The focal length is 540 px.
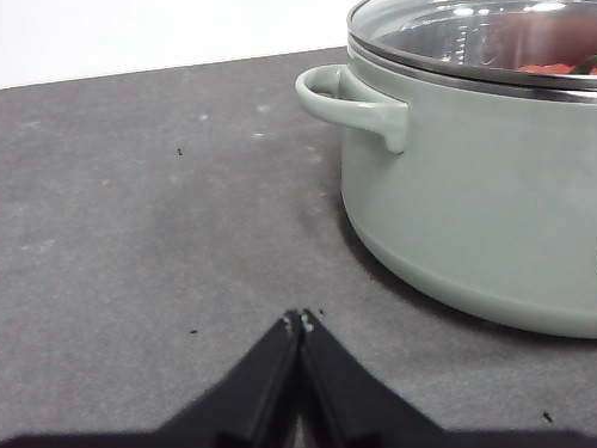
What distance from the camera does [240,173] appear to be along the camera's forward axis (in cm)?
46.6

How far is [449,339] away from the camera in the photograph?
28.7 cm

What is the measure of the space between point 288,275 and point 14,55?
573 millimetres

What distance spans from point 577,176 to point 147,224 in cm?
29.6

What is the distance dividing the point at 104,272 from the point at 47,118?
1.116 feet

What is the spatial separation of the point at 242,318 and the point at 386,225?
0.098 metres

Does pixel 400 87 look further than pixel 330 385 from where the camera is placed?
Yes

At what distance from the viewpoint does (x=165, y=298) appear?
33.3 centimetres

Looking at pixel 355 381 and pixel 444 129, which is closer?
pixel 355 381

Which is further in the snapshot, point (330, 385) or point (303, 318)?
point (303, 318)

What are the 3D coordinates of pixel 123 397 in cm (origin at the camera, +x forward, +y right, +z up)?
(27.1, -8.7, -8.6)

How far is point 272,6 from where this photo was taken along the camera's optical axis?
754mm

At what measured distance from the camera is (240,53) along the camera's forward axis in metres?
0.778

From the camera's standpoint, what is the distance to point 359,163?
0.298 metres

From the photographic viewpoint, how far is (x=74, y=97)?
676mm

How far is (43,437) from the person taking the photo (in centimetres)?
5.7

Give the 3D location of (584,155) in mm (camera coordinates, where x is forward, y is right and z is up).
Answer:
(210, 110, 26)

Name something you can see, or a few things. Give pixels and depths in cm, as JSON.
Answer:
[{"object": "table", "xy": [86, 229], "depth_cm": 40.7}]
